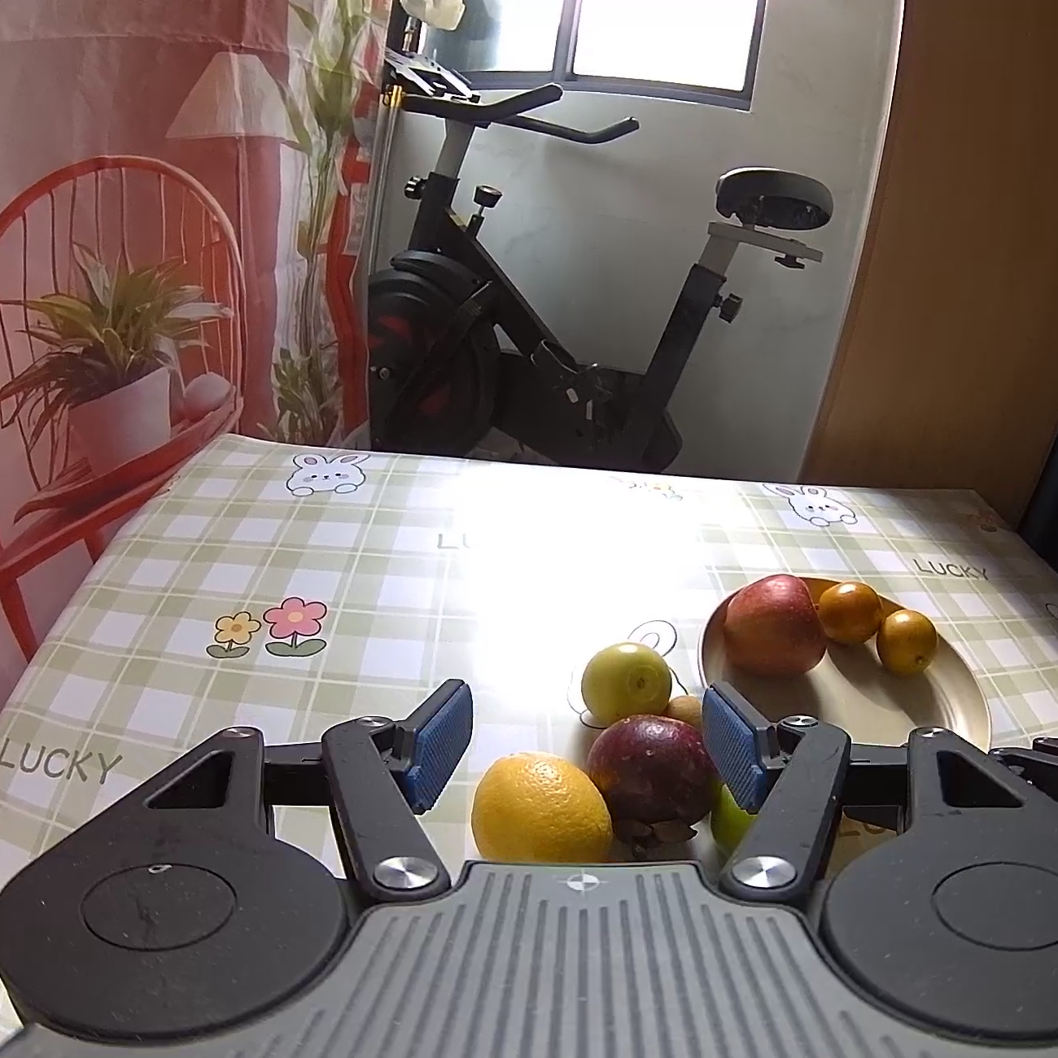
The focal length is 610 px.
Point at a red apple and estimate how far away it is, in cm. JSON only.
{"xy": [770, 618], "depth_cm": 33.1}
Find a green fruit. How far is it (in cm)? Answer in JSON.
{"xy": [626, 677], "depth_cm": 30.0}
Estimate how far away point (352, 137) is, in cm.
84.1
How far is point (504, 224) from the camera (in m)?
1.325
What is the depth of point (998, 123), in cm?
44.5
